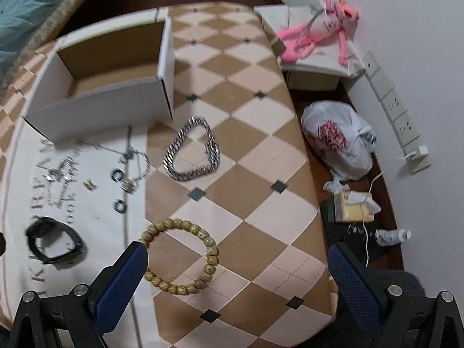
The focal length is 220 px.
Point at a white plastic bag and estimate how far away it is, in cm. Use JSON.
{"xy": [335, 131], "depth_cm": 56.1}
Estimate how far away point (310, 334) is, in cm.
17.5
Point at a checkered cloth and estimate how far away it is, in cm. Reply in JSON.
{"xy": [269, 297], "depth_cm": 18.4}
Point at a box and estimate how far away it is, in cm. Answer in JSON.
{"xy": [109, 80], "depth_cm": 24.3}
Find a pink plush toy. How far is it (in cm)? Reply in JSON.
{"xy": [300, 39], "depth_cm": 65.5}
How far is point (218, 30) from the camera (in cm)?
29.5
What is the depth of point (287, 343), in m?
0.170
